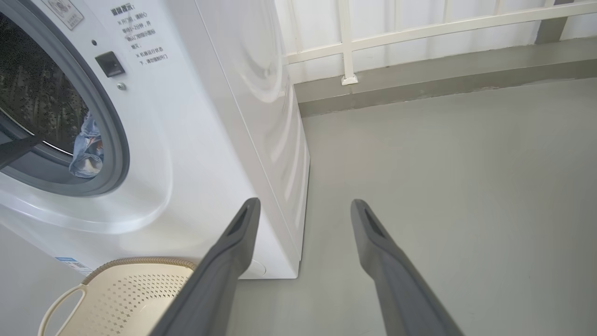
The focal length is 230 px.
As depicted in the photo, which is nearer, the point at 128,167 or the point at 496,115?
the point at 128,167

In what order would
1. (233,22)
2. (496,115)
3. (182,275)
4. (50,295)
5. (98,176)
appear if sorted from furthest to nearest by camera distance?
(496,115)
(50,295)
(182,275)
(98,176)
(233,22)

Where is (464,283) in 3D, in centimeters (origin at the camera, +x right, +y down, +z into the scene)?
(28.3, 20.1, 37.9)

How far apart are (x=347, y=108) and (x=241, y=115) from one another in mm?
735

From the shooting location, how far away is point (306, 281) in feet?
1.469

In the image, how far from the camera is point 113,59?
0.212m

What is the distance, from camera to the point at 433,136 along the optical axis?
2.323 ft

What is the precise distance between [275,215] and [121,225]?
0.279 meters

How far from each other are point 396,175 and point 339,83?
0.536 metres

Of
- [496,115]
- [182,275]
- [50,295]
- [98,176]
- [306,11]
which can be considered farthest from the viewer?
[306,11]

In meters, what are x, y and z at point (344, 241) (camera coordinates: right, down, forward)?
(0.101, 0.165, 0.497)

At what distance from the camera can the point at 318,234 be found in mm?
527

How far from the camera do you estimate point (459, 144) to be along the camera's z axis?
2.137 feet

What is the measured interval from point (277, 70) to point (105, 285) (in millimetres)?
555

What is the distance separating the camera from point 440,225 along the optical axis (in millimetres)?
473

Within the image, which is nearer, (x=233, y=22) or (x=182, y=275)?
(x=233, y=22)

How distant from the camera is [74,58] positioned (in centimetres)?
21.5

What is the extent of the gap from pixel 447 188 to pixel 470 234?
0.428ft

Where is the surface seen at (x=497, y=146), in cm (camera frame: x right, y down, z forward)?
(54.4, -5.5, 60.7)

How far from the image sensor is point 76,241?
0.429 metres

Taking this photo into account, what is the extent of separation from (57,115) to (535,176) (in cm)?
106.3

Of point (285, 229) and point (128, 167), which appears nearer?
point (128, 167)

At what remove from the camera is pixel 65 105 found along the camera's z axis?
48.6cm
